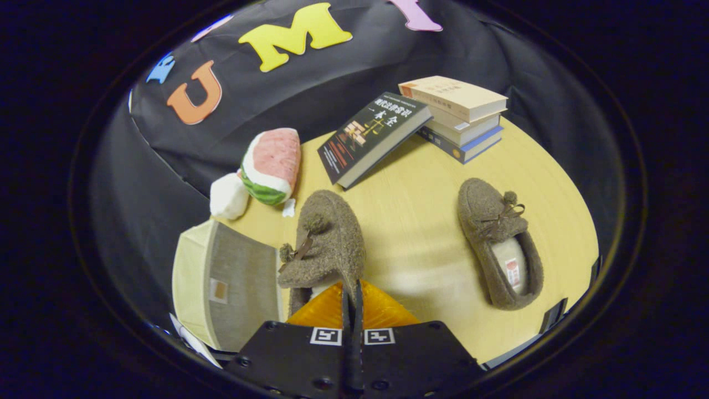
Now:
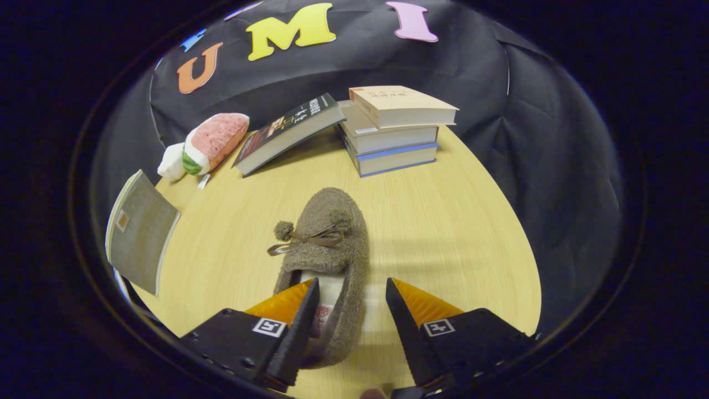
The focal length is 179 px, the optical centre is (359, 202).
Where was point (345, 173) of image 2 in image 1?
[449, 163]
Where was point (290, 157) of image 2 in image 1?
[385, 160]
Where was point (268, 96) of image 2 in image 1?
[303, 105]
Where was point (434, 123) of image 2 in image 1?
[498, 111]
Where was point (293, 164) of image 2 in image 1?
[392, 166]
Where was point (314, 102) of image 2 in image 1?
[384, 102]
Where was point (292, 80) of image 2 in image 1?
[323, 84]
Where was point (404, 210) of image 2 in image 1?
[507, 183]
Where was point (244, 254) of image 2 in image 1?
[421, 254]
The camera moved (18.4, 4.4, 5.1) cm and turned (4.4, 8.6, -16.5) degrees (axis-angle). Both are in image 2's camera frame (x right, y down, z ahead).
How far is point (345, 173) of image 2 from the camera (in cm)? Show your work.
Same point in image 1: (449, 163)
Lens distortion: too large to triangulate
Depth by eye ≈ 32.3 cm
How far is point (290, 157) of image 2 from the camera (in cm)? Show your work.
Same point in image 1: (385, 160)
Lens distortion: too large to triangulate
Depth by eye ≈ 38.4 cm
